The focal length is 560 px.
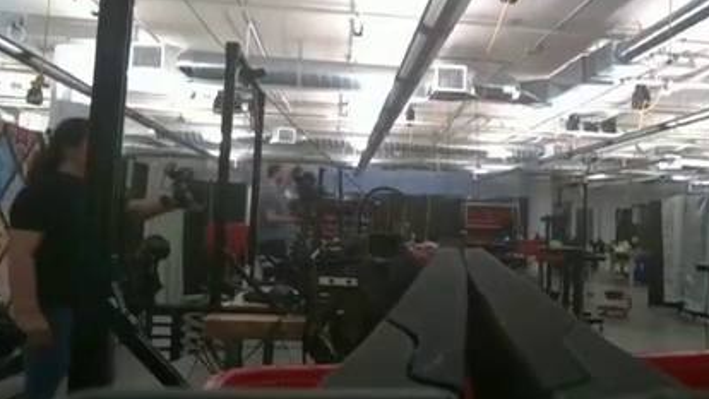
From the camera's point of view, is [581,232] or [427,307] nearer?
[427,307]

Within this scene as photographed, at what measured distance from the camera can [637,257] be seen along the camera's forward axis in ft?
17.53

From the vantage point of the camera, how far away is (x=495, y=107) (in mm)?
5347

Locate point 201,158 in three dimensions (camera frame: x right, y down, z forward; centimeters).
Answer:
(-137.7, -37.6, 514.7)

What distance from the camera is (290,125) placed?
550.6cm

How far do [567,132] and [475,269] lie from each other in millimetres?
5728

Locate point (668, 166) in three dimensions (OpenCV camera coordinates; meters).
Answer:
(3.143, -0.324, 5.296)

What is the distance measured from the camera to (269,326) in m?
1.99

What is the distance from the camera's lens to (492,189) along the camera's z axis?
566.9 cm

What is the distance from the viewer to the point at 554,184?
560.3cm

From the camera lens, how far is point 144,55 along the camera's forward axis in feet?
15.93

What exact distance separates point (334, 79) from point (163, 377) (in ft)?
14.52

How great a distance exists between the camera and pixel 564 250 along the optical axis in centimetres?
550.5

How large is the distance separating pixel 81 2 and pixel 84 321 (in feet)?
12.36

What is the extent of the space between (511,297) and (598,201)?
19.543ft

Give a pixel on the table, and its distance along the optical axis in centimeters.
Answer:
(256, 326), 199.2 centimeters

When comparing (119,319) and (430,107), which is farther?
(430,107)

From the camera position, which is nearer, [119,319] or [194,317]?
[119,319]
